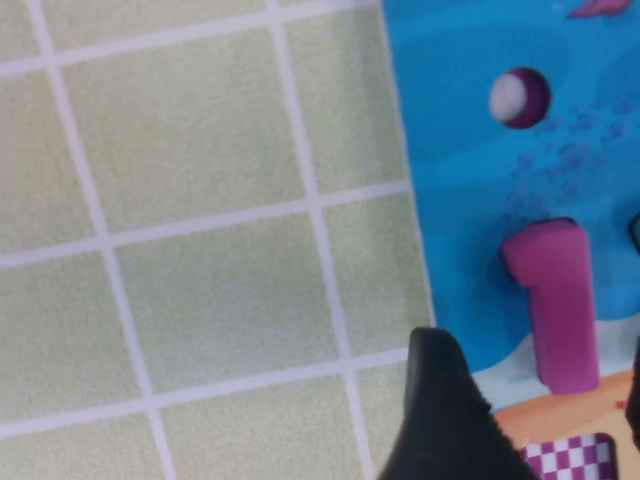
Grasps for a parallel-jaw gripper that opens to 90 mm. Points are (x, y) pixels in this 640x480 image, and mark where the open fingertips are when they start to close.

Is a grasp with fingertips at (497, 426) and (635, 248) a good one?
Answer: No

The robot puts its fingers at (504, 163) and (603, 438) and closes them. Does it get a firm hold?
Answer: Yes

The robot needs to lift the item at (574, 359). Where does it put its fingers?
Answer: [[509, 140], [598, 457]]

